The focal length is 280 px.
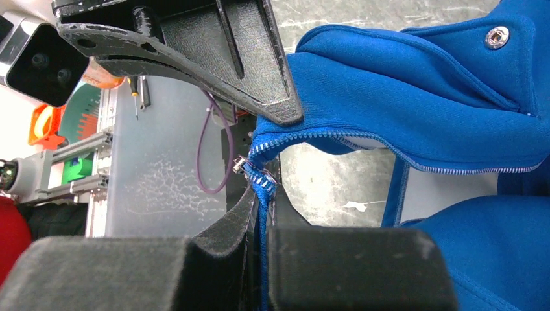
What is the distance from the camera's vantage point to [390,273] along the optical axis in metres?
0.03

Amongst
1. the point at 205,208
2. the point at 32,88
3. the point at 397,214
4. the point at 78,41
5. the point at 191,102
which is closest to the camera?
the point at 78,41

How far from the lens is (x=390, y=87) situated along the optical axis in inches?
5.88

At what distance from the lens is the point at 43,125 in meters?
2.00

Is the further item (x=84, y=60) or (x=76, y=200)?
(x=76, y=200)

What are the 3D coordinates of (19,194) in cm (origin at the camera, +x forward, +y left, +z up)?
(82.1, 76.9, -11.7)

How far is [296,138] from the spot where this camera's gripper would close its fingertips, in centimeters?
3.1

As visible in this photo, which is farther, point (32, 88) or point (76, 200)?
point (76, 200)

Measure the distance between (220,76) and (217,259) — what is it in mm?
114

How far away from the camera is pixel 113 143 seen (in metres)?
0.76

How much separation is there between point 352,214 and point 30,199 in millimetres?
940

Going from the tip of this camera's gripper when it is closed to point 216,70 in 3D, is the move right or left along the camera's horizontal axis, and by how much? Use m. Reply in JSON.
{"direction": "left", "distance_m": 0.026}

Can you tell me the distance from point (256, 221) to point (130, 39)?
10.8cm

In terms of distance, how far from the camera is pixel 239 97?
0.14 m

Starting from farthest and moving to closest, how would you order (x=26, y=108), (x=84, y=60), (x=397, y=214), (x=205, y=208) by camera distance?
(x=26, y=108), (x=205, y=208), (x=397, y=214), (x=84, y=60)

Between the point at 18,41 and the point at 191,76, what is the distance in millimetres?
96

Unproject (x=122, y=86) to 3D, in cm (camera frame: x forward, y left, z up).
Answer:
(80.2, 45.3, 19.4)

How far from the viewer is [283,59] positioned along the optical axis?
0.452 feet

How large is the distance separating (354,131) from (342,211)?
12.42 inches

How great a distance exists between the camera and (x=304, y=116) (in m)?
0.14

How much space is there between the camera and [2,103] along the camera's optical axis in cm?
209.3

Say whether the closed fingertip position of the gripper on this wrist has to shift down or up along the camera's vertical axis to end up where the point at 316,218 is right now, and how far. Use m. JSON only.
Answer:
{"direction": "down", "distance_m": 0.085}

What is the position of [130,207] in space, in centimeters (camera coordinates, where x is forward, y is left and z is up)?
(66.9, 35.9, -12.8)

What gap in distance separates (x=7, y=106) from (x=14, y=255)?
2.01 meters

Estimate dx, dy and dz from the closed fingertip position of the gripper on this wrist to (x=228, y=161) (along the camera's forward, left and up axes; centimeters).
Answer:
(40.7, 9.6, 0.4)

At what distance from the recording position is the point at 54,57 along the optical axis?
0.560 feet
